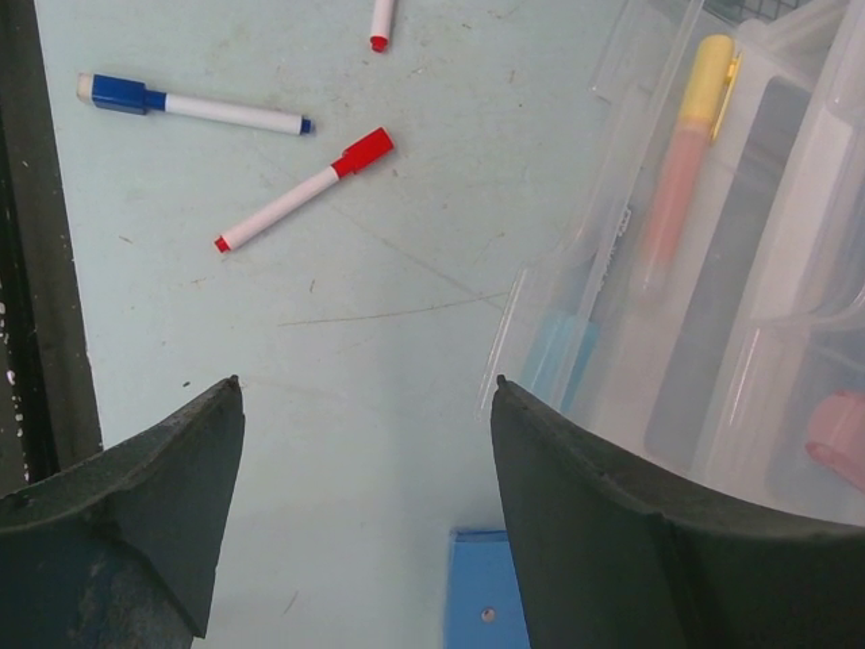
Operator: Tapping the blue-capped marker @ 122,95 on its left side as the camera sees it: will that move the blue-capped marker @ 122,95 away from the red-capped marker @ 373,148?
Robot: no
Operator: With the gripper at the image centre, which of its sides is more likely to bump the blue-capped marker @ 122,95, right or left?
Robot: left
